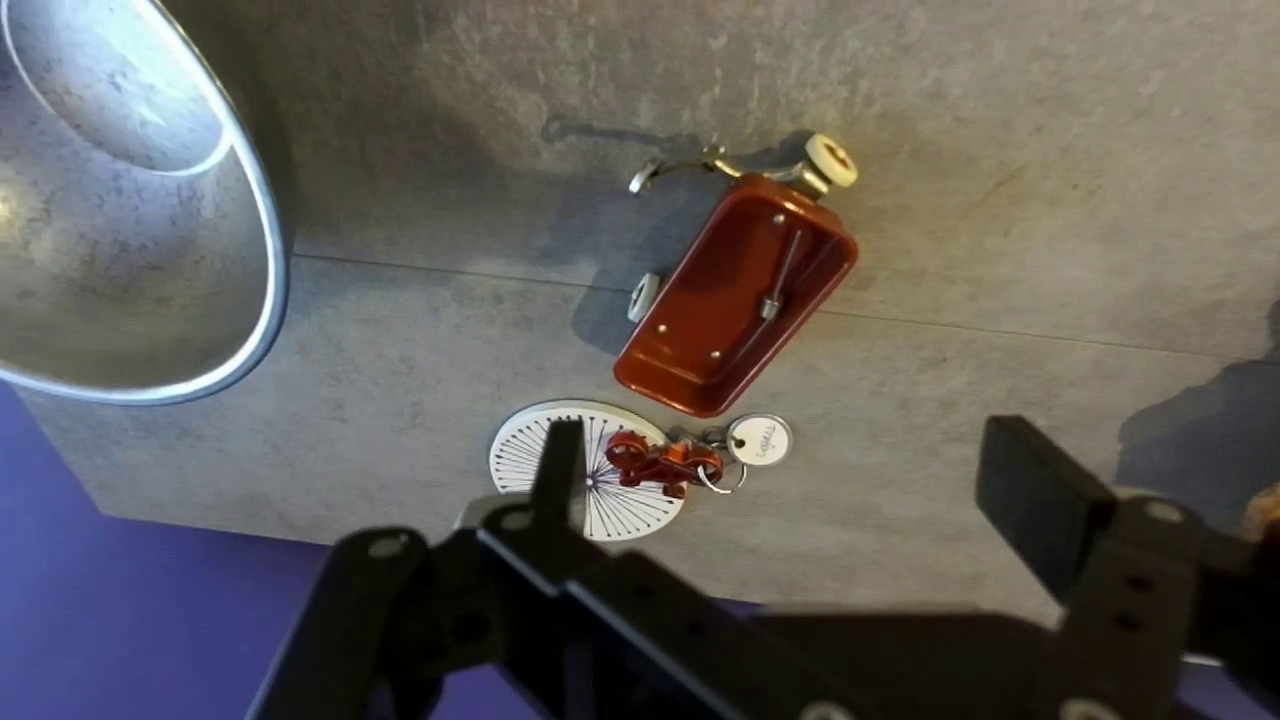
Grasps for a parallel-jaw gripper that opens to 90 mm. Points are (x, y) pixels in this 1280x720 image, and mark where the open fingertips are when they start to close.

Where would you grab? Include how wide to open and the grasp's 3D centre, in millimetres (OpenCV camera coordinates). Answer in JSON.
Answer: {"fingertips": [[648, 183], [857, 284]], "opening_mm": 89, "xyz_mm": [41, -48, 273]}

